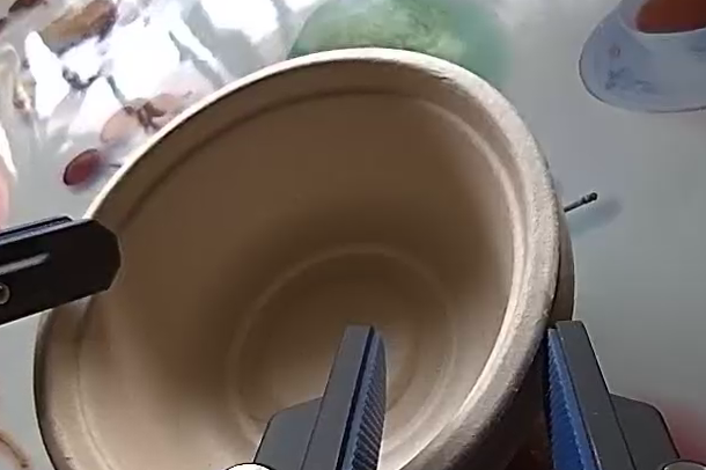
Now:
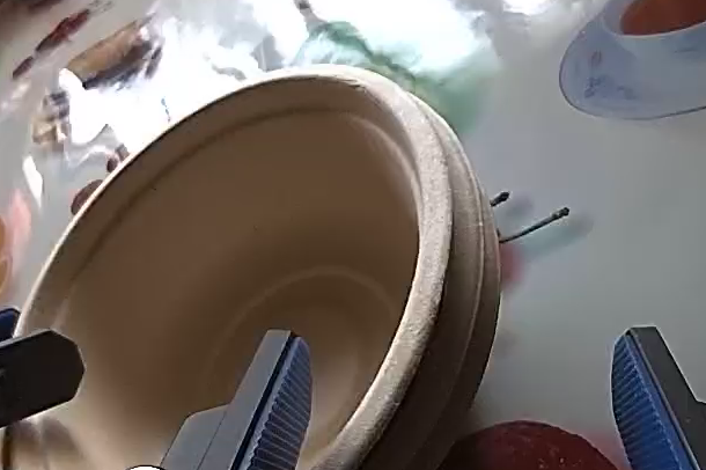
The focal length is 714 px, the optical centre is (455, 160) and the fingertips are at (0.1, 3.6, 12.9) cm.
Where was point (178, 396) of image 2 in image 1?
[213, 365]
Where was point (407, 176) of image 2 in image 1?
[491, 166]
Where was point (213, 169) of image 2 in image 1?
[258, 143]
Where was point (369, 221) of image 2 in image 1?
[423, 203]
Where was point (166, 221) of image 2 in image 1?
[204, 191]
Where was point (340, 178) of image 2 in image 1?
[398, 160]
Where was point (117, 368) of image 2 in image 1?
[153, 335]
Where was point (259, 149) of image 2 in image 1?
[311, 127]
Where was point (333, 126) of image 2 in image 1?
[399, 109]
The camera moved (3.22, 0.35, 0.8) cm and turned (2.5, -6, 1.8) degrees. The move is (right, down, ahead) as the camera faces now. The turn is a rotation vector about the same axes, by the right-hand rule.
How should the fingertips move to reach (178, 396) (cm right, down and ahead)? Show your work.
In image 1: (213, 365)
Lens distortion: too large to triangulate
Depth by eye ≈ 18.1 cm
Right of the camera ≈ -7.7 cm
Down from the camera ≈ 6.6 cm
Offset = (right, down, depth) - fingertips = (-7.7, 6.6, 18.1) - (0.1, 3.6, 12.9) = (-7.8, 3.0, 5.2) cm
Is that point where the fingertips would close? no
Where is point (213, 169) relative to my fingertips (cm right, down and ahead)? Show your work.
In image 1: (258, 143)
Lens distortion: small
Without the rotation = (258, 143) rotated by (-2.5, 6, -1.8) degrees = (337, 179)
Shift in x = 337 - 213 = 124 px
Pixels from centre = 337 - 455 = -118 px
Depth = (focal length * move right - pixels from centre * move ahead) / shift = (714 * 3.22 - (-118) * 0.8) / 124 = (2299.08 - (-94.4)) / 124 = 2393.48 / 124 = 19.3 cm
Right of the camera ≈ -6.8 cm
Down from the camera ≈ 0.2 cm
Offset = (right, down, depth) - fingertips = (-6.8, 0.2, 19.3) - (0.1, 3.6, 12.9) = (-6.9, -3.4, 6.4) cm
Is that point where the fingertips would close? no
